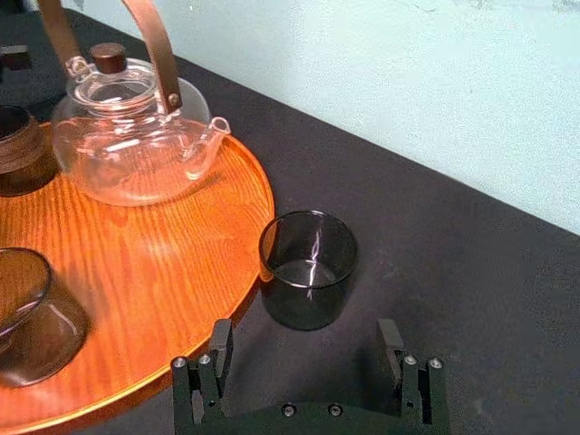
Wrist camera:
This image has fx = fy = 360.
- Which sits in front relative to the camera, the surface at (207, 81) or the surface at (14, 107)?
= surface at (14, 107)
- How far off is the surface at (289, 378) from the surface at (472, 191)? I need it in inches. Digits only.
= 10.3
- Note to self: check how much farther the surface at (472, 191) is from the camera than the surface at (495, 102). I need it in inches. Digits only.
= 1.9
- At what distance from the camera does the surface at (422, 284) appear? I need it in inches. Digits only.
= 11.1
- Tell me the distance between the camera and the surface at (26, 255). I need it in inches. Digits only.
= 8.6
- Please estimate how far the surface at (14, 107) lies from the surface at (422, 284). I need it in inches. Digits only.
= 16.0
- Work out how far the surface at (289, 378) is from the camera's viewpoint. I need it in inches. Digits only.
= 9.1
